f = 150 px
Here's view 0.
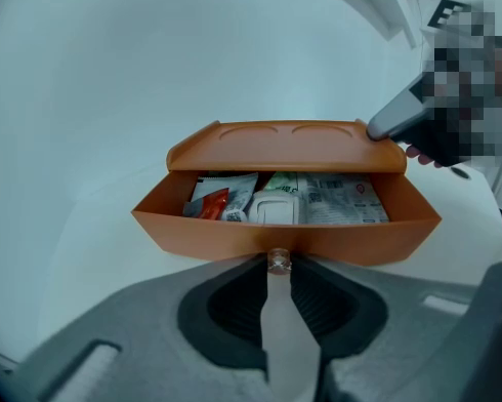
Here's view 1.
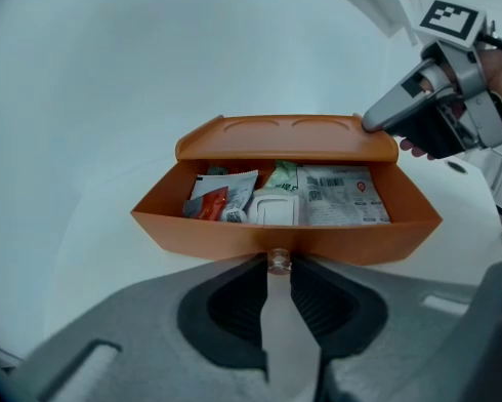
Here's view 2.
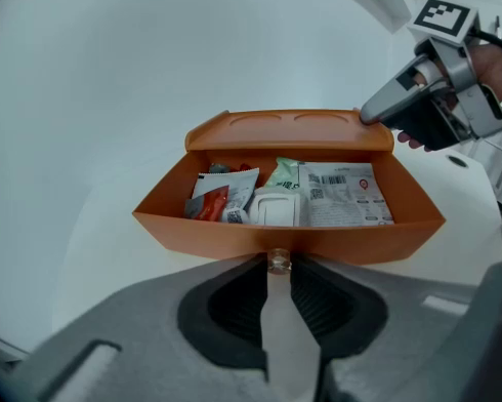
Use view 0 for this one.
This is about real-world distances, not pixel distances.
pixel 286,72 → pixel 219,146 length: 41 cm
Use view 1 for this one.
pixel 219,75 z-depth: 30 cm
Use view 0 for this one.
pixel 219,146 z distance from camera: 16 cm
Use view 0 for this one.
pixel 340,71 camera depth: 39 cm
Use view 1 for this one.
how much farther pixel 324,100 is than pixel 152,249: 33 cm
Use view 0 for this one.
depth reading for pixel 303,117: 49 cm
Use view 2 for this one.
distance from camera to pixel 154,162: 33 cm
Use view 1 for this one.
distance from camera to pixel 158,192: 16 cm
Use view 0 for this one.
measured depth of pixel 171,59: 23 cm
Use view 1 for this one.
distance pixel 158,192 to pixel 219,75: 32 cm
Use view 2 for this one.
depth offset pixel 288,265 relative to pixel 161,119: -22 cm
